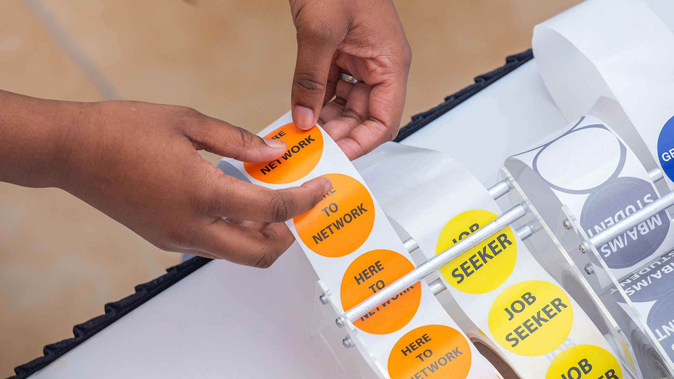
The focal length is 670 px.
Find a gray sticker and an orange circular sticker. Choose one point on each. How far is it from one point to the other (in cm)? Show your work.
Gray sticker: pixel (616, 210), depth: about 39.4 cm
Orange circular sticker: pixel (338, 218), depth: about 40.8 cm
Difference across the image: about 16.4 cm
Depth difference = 40.8 - 39.4 = 1.4 cm
Total distance = sqrt(difference across the image^2 + depth difference^2) = sqrt(16.4^2 + 1.4^2) = 16.5 cm
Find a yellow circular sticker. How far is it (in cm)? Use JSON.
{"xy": [478, 258], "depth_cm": 40.1}
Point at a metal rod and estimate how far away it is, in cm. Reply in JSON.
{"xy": [433, 264], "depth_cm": 38.9}
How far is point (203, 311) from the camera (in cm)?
47.1
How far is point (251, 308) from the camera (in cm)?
47.0
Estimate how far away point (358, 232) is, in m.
0.404
